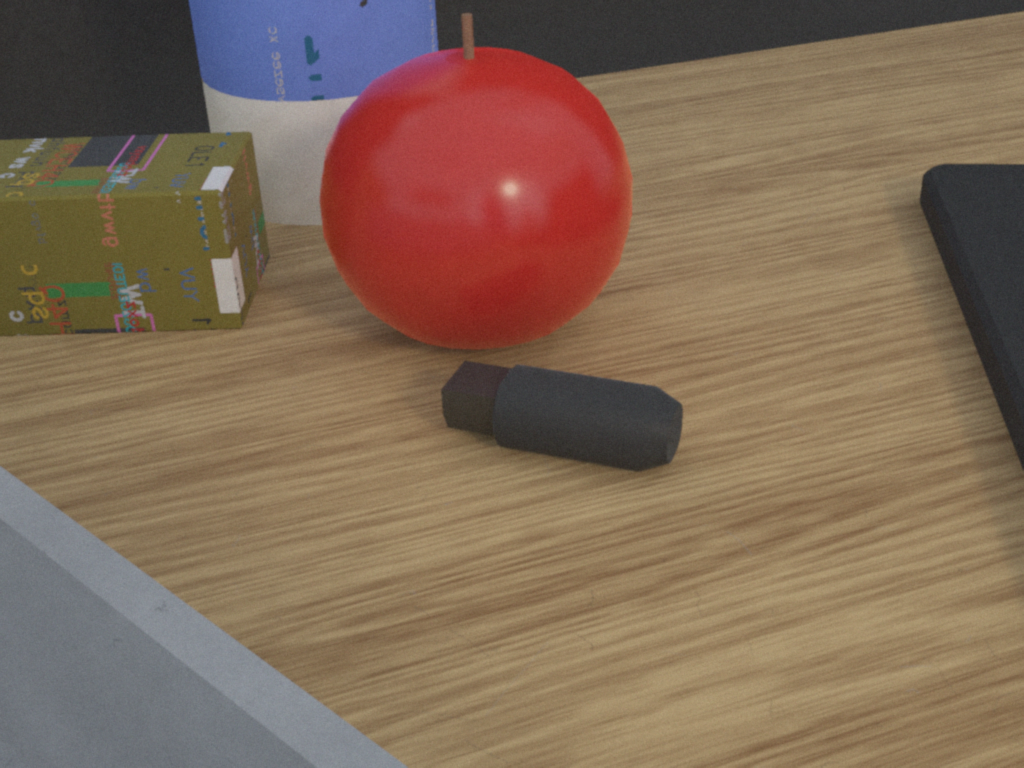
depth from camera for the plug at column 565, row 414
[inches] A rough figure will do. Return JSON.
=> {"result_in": 11}
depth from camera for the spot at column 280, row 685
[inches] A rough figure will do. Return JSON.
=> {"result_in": 5}
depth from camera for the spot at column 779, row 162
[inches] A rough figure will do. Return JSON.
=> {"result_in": 17}
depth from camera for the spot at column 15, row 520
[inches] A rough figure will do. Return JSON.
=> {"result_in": 6}
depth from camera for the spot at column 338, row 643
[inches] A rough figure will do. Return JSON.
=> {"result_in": 9}
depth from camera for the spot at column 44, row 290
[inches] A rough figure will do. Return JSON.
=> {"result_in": 13}
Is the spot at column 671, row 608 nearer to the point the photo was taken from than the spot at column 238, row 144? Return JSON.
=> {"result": true}
